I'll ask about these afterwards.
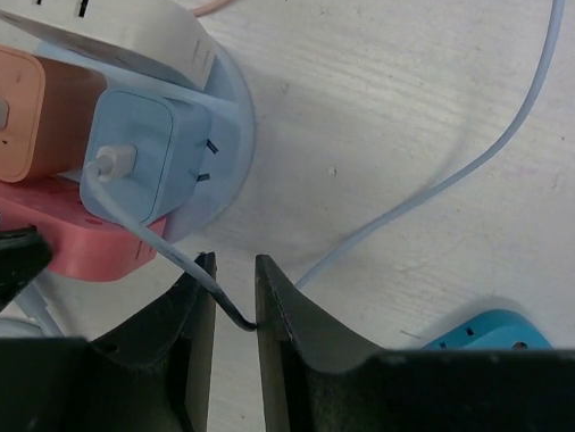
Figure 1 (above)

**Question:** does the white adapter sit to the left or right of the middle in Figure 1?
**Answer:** left

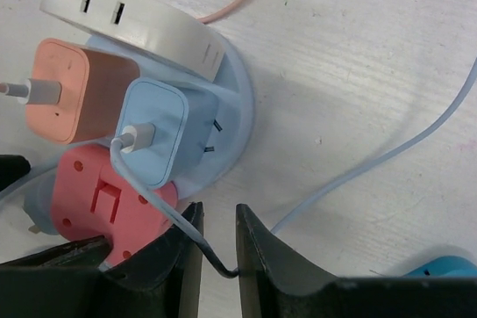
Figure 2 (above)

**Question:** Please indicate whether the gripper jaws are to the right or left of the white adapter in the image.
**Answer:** right

